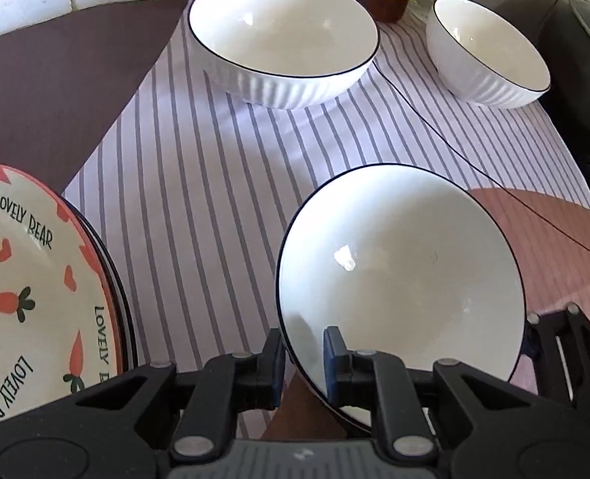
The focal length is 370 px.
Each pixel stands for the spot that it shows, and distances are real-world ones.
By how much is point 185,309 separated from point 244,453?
0.449 ft

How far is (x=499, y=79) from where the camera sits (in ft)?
0.75

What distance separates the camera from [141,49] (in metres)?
0.25

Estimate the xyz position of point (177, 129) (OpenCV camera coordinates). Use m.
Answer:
(-0.076, -0.072, 0.227)

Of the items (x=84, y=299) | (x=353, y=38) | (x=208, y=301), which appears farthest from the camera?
(x=353, y=38)

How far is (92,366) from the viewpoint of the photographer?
137mm

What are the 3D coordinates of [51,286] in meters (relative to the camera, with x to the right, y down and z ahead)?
(-0.117, 0.021, 0.151)

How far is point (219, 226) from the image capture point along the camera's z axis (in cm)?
20.7

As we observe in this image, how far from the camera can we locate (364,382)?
0.314 ft

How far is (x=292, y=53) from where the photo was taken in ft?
0.80

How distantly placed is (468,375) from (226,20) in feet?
0.81

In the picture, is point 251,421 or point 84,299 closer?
point 84,299

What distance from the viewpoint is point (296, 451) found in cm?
5.9

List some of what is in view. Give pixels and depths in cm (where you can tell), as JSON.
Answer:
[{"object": "striped cloth", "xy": [207, 182], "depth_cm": 21.6}, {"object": "thin black cable", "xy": [522, 202]}, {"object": "larger ribbed white bowl", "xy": [282, 37], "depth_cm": 24.1}]

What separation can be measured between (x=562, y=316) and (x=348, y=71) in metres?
0.18

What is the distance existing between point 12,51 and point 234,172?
0.26 meters

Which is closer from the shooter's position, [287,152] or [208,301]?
[208,301]

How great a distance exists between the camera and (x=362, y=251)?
7.20 inches
